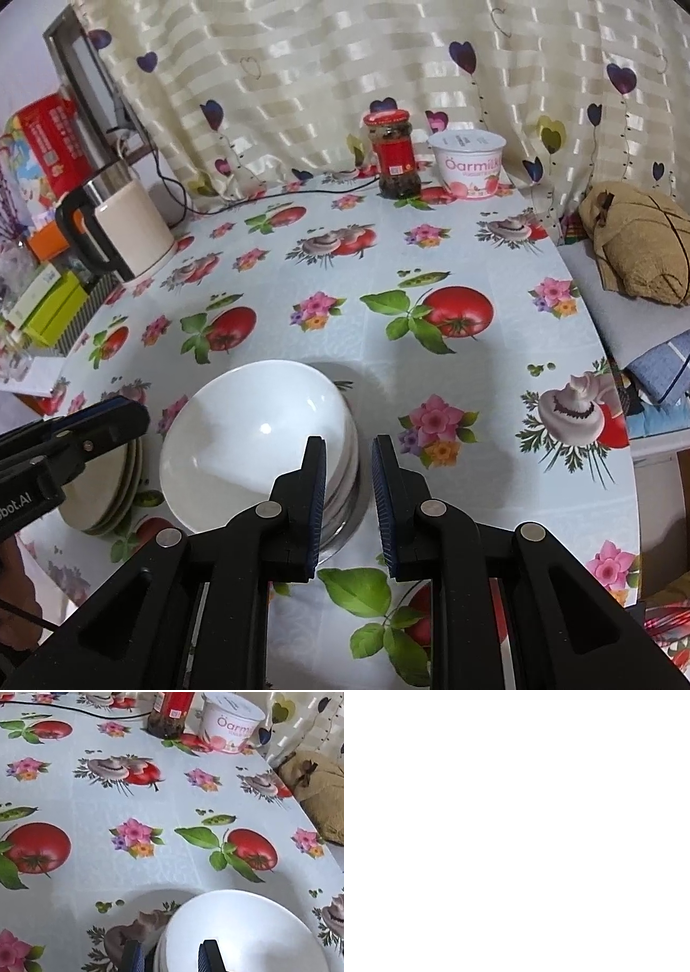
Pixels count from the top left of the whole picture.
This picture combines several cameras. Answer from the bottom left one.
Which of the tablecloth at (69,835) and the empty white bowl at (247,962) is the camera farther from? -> the tablecloth
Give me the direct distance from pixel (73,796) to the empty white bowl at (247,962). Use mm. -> 264 mm
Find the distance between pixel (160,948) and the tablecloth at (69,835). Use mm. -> 187 mm
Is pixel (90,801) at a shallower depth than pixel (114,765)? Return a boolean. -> true
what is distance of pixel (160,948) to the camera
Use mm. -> 159 mm
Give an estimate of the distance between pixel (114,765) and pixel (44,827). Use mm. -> 150 mm
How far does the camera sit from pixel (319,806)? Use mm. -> 649 mm
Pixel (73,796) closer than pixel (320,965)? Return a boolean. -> false
